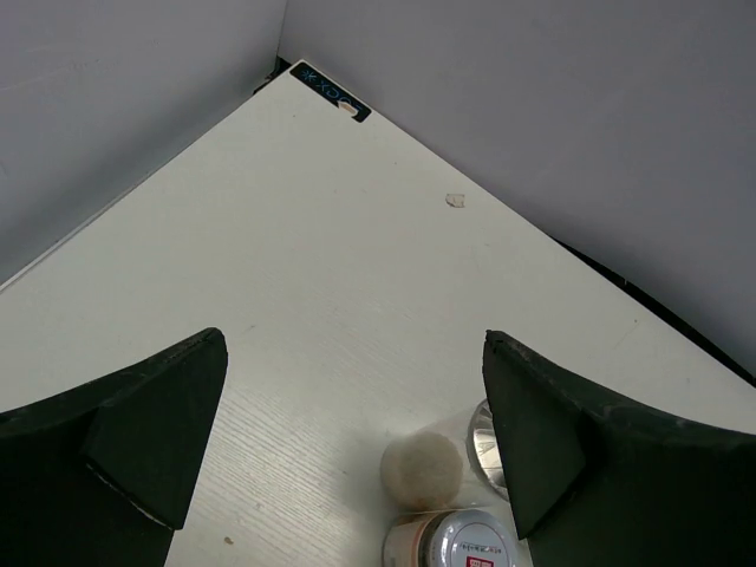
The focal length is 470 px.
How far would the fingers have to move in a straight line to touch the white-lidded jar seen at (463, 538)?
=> 22.2 centimeters.
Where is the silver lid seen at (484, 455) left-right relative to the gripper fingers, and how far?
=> Approximately 7.3 centimeters to the right.
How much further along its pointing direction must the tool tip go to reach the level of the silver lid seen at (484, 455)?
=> Around 1.4 centimeters forward.
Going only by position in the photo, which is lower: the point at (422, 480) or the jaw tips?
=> In the photo, the point at (422, 480) appears lower than the jaw tips.
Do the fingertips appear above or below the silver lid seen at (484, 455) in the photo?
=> In the photo, the fingertips are above the silver lid seen at (484, 455).
